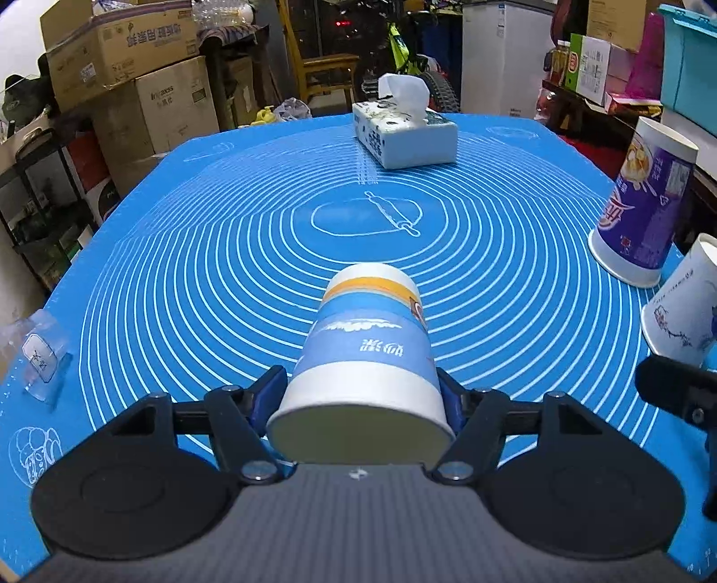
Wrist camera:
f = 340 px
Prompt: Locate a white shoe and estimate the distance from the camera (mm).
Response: can't see any white shoe

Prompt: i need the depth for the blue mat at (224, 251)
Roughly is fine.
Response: 267 mm

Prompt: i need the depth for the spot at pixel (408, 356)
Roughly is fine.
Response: 112 mm

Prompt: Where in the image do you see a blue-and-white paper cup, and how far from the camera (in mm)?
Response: (365, 345), 112 mm

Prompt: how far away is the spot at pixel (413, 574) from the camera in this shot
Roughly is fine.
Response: 34 mm

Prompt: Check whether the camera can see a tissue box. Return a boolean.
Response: true

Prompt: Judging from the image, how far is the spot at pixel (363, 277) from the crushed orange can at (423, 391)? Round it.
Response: no crushed orange can in view

